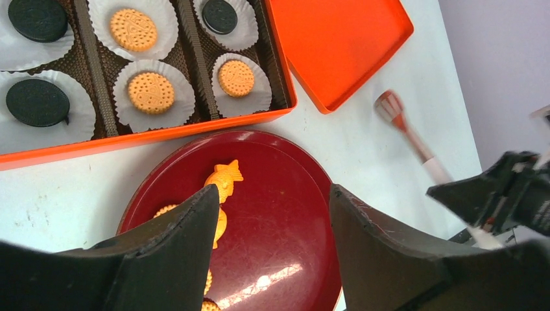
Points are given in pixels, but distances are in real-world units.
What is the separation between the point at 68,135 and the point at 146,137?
83mm

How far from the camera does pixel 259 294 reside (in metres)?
0.36

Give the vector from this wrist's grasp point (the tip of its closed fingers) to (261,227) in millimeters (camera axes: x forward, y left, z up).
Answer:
(221, 19, -77)

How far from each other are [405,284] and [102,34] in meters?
0.36

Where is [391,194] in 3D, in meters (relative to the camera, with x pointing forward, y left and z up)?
(0.503, -0.208, -0.068)

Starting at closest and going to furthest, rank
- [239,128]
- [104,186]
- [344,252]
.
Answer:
[344,252], [104,186], [239,128]

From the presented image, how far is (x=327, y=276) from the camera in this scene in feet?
1.33

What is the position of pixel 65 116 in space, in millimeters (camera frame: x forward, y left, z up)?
(276, 212, 40)

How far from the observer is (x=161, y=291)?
7.4 cm

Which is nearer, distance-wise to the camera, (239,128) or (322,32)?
(239,128)

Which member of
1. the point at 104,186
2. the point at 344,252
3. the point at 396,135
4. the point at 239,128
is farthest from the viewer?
the point at 396,135

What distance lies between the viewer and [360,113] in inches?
19.32

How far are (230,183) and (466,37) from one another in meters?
0.70

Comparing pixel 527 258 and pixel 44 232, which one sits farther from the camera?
pixel 44 232

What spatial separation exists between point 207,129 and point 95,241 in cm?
16.5

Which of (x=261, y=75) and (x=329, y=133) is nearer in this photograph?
(x=261, y=75)

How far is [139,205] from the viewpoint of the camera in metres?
0.30

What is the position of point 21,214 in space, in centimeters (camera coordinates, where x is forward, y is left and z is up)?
(26.1, 24.1, -5.4)

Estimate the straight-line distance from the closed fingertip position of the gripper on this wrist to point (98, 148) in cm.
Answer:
21.1

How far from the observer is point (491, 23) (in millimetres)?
631

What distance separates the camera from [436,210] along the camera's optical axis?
0.56 meters

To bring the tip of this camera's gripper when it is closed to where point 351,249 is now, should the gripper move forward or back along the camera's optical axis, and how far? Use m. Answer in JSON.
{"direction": "back", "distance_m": 0.047}

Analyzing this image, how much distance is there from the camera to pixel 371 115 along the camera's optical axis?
50.3cm

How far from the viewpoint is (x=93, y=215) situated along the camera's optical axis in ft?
0.94

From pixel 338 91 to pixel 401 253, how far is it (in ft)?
1.43

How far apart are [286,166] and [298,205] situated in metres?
0.06

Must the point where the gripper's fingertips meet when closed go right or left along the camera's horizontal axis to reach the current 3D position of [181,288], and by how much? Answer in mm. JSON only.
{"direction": "left", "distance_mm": 29}
